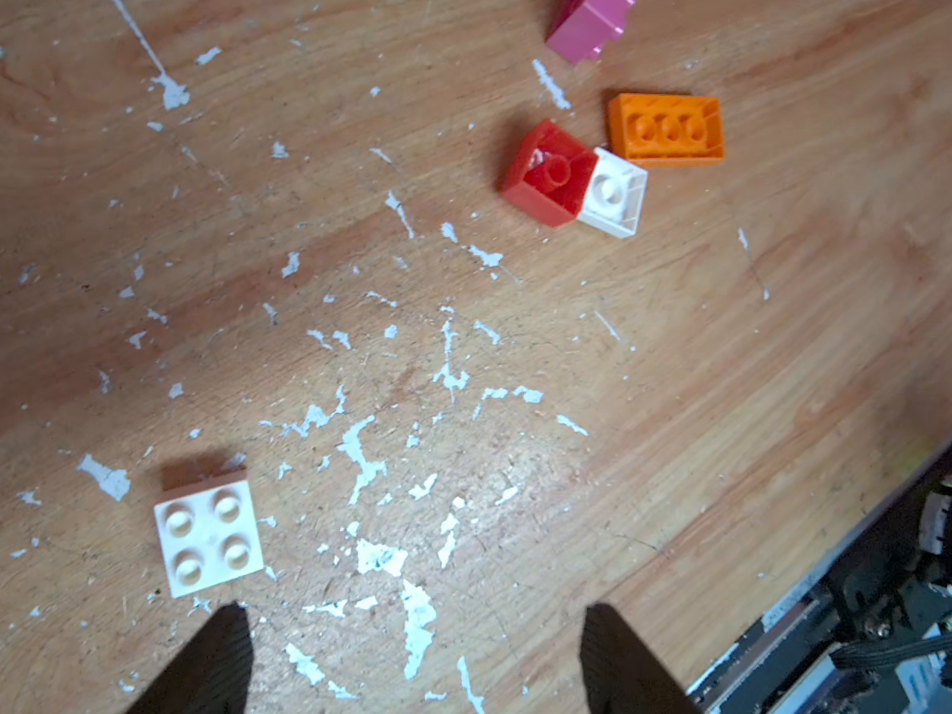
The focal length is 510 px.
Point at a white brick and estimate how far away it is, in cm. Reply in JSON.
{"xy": [208, 543], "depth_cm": 18.0}
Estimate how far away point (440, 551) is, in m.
0.228
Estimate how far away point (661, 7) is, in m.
0.277
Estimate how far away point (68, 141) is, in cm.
18.8
